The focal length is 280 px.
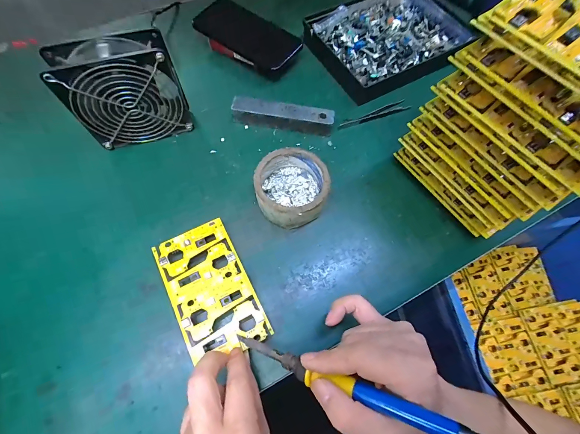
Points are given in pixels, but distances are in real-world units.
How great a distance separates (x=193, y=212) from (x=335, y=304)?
20.2 cm

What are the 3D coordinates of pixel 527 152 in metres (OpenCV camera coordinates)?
(0.194, -0.053, 0.231)

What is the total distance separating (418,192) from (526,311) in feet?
1.609

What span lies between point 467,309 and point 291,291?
541 millimetres

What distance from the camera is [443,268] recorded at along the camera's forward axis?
1.111ft

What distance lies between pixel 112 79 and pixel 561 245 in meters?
0.956

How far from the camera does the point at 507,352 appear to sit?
0.581m

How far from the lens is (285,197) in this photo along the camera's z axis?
34.9cm

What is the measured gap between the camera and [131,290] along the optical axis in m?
0.312

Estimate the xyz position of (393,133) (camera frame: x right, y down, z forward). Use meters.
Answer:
(0.149, -0.120, 0.406)

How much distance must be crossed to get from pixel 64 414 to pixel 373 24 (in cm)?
62.1

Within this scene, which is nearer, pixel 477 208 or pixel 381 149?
pixel 477 208

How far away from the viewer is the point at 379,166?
0.386m

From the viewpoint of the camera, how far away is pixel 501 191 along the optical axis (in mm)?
276

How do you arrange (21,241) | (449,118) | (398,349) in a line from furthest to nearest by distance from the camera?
(21,241) → (449,118) → (398,349)

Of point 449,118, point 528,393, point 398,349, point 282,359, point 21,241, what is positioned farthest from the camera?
point 528,393

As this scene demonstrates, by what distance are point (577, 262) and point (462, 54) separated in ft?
2.477

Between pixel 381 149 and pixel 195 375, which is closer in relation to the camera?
pixel 195 375

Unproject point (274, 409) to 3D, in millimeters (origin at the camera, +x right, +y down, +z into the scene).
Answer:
(-17, 218, 320)

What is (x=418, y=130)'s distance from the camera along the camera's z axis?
313 mm

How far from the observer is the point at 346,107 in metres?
0.416

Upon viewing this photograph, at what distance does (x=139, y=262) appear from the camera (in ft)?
1.064
